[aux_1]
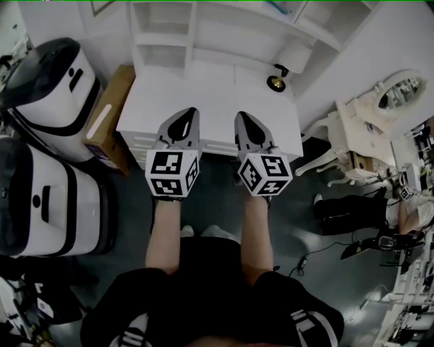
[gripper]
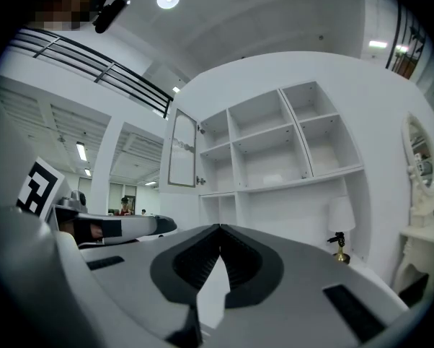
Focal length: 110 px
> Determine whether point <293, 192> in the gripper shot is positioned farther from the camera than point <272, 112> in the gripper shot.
No.
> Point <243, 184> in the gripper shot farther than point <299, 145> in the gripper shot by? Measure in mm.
233
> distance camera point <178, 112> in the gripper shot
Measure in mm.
733
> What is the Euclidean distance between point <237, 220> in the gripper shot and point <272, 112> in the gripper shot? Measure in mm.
889
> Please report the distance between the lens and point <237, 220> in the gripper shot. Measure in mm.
577
